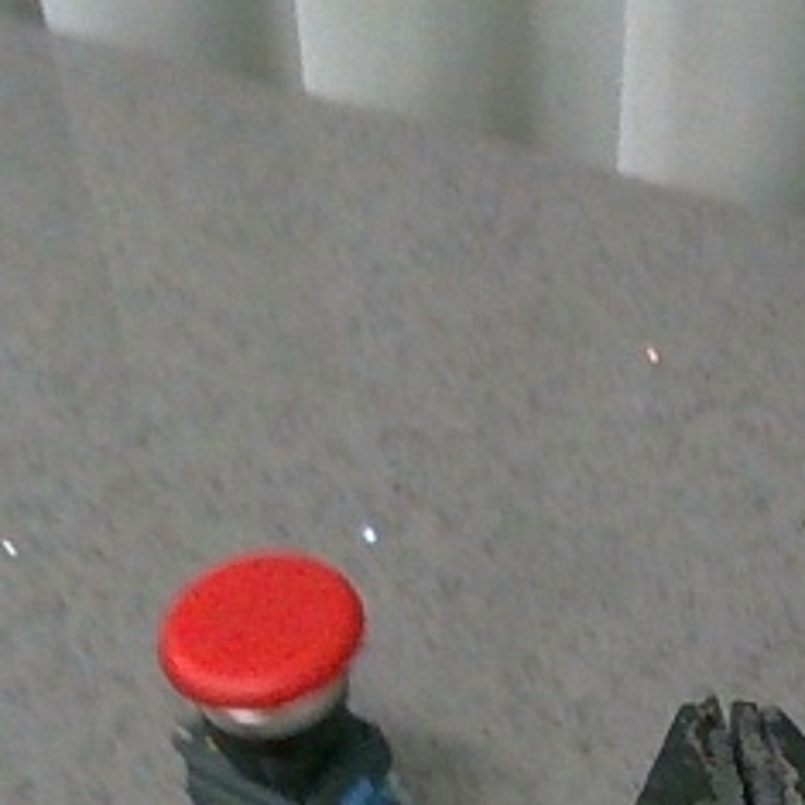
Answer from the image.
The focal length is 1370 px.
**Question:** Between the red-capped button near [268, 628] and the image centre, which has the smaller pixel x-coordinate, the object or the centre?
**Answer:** the object

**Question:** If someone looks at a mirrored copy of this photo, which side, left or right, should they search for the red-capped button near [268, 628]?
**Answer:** right

